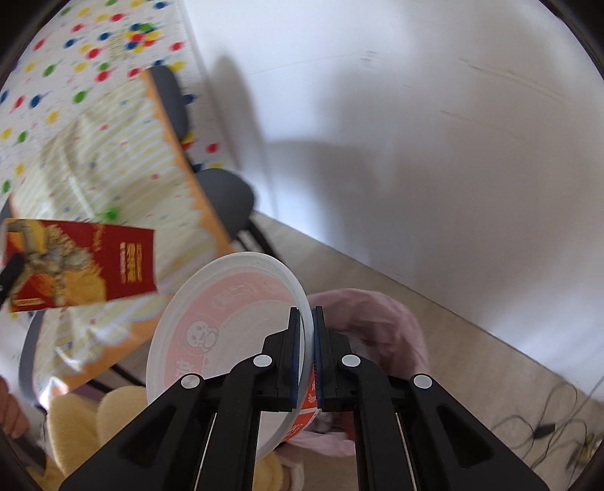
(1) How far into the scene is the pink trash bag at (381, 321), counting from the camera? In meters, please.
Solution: 0.389 m
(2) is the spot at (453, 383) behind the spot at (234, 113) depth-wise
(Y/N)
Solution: N
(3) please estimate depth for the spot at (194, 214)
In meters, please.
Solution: 0.331 m
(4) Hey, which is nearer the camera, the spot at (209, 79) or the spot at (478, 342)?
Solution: the spot at (478, 342)
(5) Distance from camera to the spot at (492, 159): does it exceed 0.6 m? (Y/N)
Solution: N
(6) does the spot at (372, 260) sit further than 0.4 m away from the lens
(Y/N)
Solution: Y
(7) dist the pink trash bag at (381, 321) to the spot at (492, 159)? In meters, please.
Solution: 0.360 m
